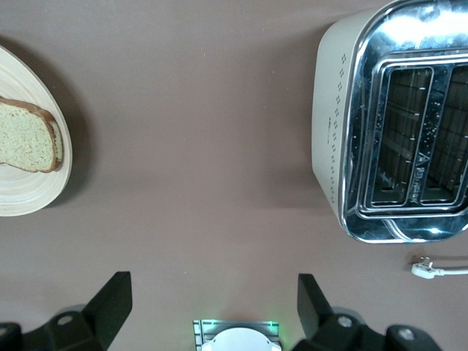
For the fingertips to be even with the brown crust, the arm must advance 270 mm.
For the fingertips to be even with the tan bread slice, the arm must advance 289 mm.
For the fingertips to be even with the toaster, the arm must advance 98 mm.
Getting the TCP in line with the tan bread slice takes 306 mm to the left and 72 mm up.
Relative to my fingers, the brown crust is on my left.
You point straight at the toaster after moving 127 mm to the right and 157 mm up.
To bring the jaws onto the brown crust vertically in the wrist view, the gripper should travel 123 mm up.
